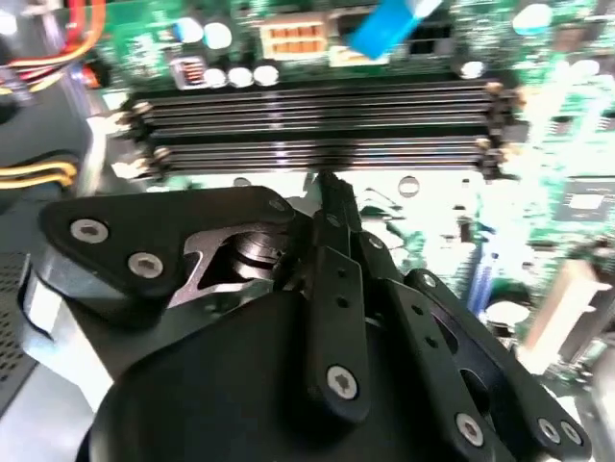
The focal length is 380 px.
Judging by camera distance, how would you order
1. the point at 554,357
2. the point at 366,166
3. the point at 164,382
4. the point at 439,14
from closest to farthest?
the point at 164,382, the point at 439,14, the point at 366,166, the point at 554,357

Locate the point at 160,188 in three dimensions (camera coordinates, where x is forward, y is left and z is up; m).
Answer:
(0.185, 0.071, 0.020)

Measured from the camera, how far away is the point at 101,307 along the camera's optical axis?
0.071 m

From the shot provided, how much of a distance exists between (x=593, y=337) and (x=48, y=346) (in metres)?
0.241

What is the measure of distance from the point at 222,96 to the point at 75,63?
0.052 metres

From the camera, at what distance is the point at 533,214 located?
164 mm

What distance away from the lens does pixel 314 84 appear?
13.7cm

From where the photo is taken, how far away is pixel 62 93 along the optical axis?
0.559 feet

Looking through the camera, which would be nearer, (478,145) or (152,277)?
(152,277)

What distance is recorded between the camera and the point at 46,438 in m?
0.140

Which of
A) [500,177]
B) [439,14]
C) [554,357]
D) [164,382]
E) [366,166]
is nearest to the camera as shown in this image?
[164,382]

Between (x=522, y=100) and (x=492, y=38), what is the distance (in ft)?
0.075

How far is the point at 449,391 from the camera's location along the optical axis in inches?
2.88

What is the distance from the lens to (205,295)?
101mm

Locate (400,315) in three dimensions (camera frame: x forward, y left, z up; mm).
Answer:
(91, -23, -21)

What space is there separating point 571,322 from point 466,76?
0.143 m

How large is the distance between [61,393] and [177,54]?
0.136 meters

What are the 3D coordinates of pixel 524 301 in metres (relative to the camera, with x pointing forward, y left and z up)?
(0.196, -0.113, -0.038)

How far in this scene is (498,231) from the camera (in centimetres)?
17.4

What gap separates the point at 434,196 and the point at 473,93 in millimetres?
50

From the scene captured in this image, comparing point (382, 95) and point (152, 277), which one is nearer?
point (152, 277)

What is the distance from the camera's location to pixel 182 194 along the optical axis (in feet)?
0.321
